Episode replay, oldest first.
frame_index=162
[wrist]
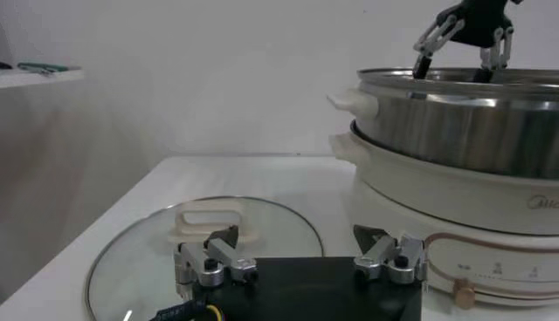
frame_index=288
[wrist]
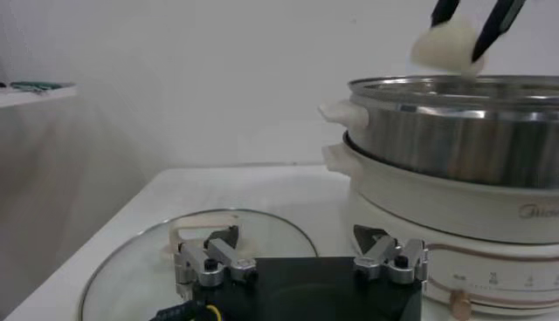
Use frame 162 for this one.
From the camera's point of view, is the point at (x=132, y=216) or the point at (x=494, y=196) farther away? Out of the point at (x=494, y=196) and the point at (x=132, y=216), the one further from the camera is the point at (x=132, y=216).
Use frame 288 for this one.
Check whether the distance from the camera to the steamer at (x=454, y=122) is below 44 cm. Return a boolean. True
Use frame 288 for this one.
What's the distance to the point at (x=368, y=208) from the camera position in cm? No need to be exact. The picture puts the point at (x=368, y=208) at a depth of 34 cm.
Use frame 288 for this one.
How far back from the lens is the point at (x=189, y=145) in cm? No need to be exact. The z-distance from the camera to the point at (x=189, y=145) is 70 cm.
